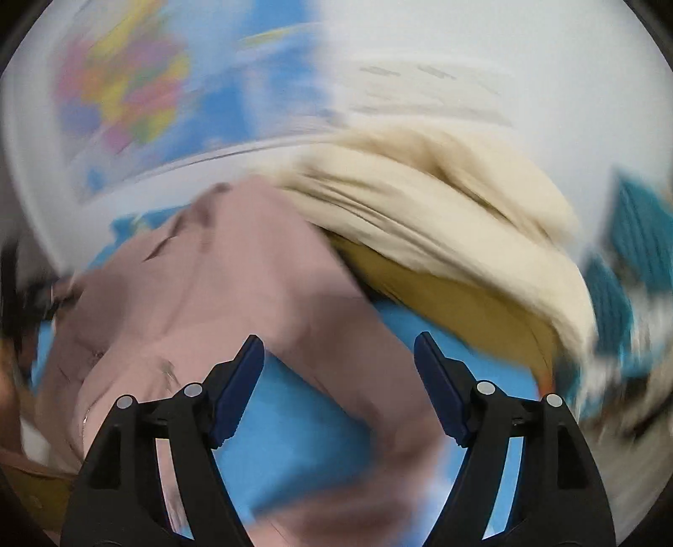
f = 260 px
1. Please tell me the depth of the point at (308, 441) as seen from the camera. Reply in plain English.
Around 197 mm.
2. Check whether the point at (471, 76) lies at a greater depth than the point at (406, 214). (yes/no)
Yes
3. The point at (242, 103) vs the point at (316, 448): how much deeper into the scene is the first? Reply in plain English.
It's 168 mm deeper.
4. Is it the case that the point at (301, 94) is closer to the camera than the point at (278, 139)? (yes/no)
Yes
